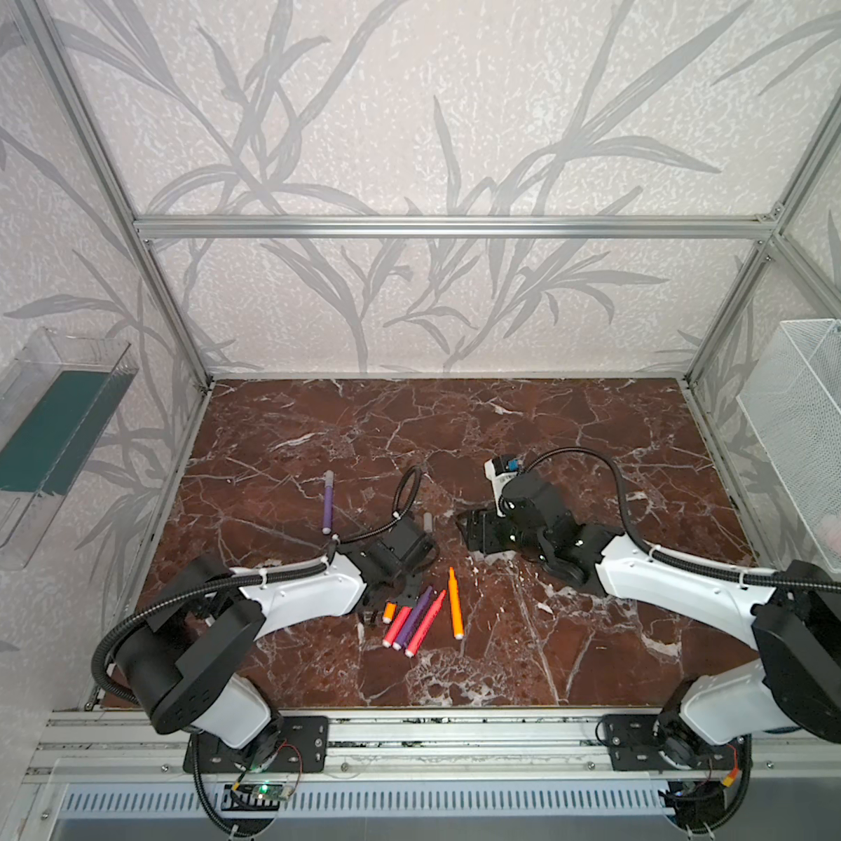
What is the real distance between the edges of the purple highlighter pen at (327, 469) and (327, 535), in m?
0.14
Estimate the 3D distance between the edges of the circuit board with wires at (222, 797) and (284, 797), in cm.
9.0
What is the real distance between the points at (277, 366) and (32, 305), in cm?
55.6
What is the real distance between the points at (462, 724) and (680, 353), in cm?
95.4
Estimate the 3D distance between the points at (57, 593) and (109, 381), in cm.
35.4
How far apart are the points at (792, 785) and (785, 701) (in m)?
0.42
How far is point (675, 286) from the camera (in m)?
1.10
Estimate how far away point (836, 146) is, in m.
0.84
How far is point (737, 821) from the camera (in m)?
0.70
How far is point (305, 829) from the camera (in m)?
0.70
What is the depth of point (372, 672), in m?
0.82
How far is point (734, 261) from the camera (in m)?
1.05
